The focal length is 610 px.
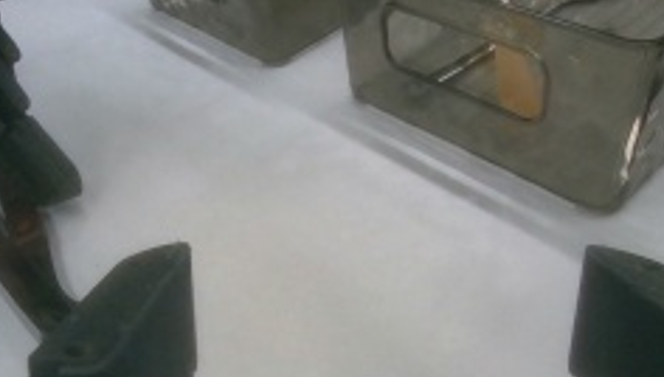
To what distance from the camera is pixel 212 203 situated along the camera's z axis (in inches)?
11.06

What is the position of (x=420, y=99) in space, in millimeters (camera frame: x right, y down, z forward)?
(41, -40, 287)

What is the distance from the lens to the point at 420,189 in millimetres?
271

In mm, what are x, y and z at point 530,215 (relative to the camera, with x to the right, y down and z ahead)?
(81, 11, 251)

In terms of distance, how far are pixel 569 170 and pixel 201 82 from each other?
0.216 metres

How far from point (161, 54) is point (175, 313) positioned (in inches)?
13.27

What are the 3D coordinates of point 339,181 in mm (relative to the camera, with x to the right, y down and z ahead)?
(3, -3, 282)

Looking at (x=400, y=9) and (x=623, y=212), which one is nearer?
(x=623, y=212)

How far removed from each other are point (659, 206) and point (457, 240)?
0.083 metres

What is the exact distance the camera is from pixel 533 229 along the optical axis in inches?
9.66

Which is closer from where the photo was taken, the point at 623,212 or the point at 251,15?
the point at 623,212

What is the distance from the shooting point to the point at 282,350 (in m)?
0.215

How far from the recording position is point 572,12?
1.199 ft

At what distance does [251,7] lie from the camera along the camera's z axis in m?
0.343

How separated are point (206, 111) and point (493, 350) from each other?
208 millimetres

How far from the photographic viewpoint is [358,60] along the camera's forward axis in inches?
12.11

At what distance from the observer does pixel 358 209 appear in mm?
266

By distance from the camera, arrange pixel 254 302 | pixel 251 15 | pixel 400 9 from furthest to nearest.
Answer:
pixel 251 15 > pixel 400 9 > pixel 254 302

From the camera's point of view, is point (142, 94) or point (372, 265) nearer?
point (372, 265)

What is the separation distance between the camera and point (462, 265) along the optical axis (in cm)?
23.5

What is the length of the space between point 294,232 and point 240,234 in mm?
23

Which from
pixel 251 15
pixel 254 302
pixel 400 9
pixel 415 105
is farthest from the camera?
pixel 251 15
